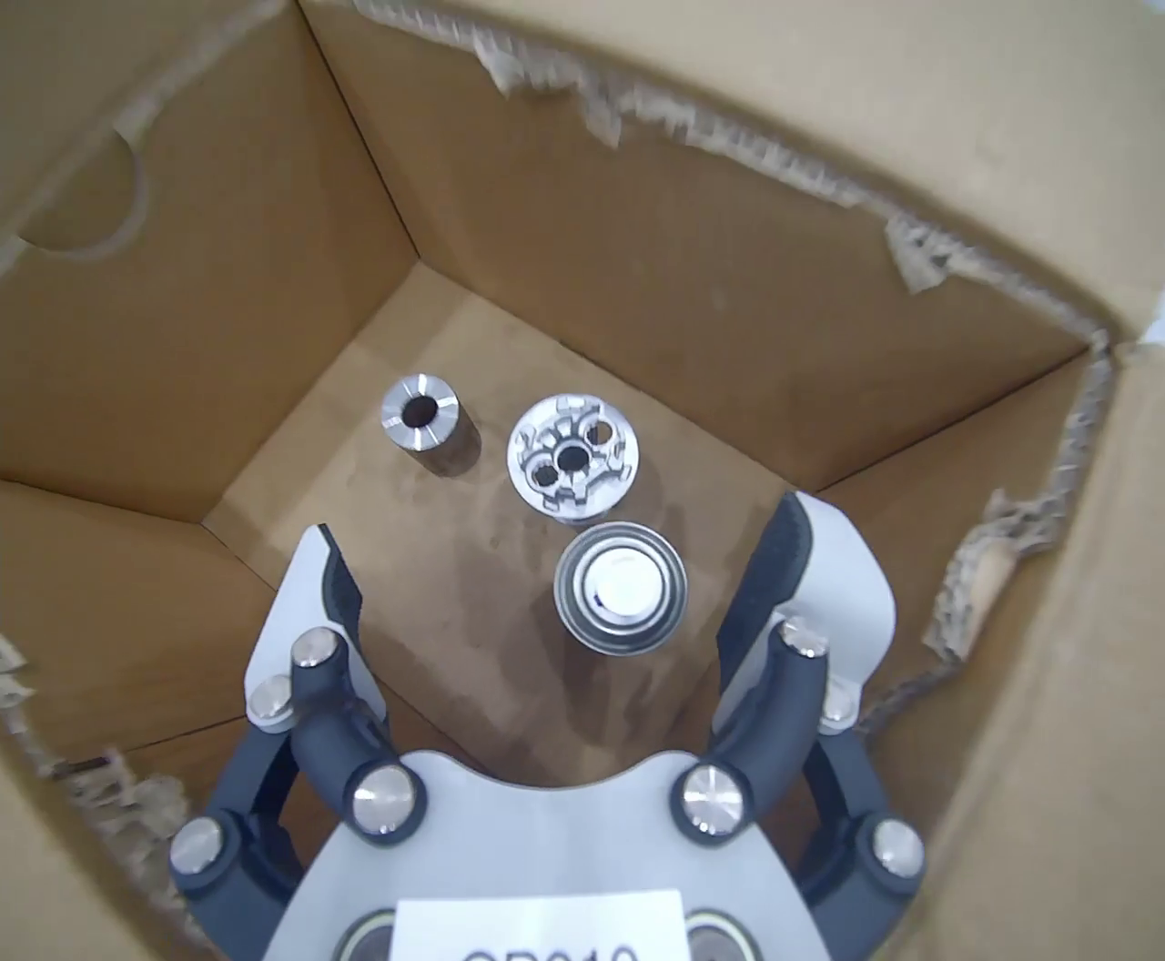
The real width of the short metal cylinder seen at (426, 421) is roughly 1.4in.
